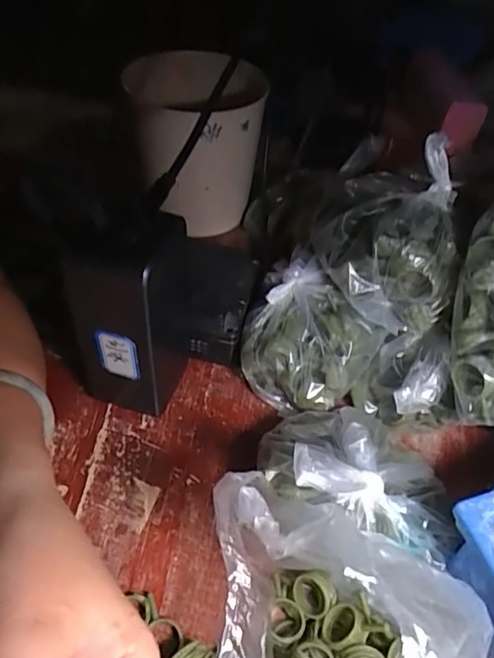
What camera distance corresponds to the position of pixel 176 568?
27.9 cm

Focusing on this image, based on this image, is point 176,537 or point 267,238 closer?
point 176,537

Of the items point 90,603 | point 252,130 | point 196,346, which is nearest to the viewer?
point 90,603

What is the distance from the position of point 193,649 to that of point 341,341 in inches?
7.14

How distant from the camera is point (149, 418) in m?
0.338

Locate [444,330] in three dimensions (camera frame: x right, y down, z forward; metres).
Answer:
(0.126, 0.001, 0.330)

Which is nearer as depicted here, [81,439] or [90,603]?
[90,603]

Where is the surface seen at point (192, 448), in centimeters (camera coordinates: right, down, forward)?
(-3.4, 7.6, 32.8)

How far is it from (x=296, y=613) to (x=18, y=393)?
7.21 inches

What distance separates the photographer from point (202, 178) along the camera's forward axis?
41.7 cm

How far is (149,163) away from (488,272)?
0.269m

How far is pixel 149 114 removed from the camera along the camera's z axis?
15.21 inches

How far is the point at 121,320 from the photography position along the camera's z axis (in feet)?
0.871

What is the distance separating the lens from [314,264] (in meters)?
0.346

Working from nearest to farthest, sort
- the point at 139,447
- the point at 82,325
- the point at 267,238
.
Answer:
the point at 82,325
the point at 139,447
the point at 267,238

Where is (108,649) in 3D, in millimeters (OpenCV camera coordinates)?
(-49, 114, 183)

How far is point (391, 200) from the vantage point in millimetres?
325

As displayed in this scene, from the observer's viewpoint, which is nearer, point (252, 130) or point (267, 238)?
point (252, 130)

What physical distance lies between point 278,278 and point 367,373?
8.7cm

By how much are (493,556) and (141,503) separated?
0.186 metres

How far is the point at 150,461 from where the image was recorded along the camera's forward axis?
319 mm

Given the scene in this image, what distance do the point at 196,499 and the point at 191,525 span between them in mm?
15

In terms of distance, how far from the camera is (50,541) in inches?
7.59
